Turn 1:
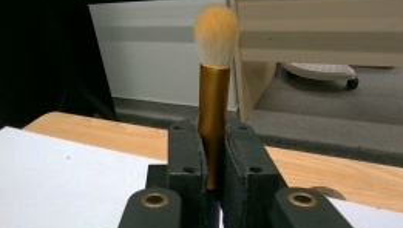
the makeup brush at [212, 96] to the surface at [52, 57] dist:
1.60 m.
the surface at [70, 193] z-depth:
0.41 m.
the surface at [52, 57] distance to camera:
1.52 m.
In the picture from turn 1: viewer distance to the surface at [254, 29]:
1.41 m.
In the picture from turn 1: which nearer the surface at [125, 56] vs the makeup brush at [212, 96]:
The makeup brush at [212, 96].
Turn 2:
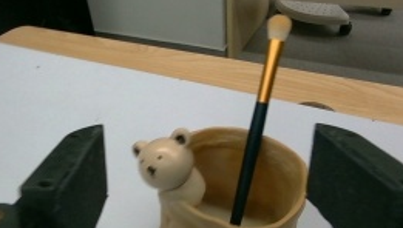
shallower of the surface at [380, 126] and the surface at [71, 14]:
The surface at [380, 126].
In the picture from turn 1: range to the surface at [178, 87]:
1.68 m.
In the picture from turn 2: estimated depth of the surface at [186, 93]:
0.37 m.
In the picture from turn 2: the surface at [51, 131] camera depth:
0.33 m.
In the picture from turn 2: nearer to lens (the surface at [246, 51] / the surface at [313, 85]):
The surface at [313, 85].
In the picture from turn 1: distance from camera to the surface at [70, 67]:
1.53 m.
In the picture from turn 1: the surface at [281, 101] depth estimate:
1.80 m.
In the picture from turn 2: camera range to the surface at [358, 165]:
0.08 m.
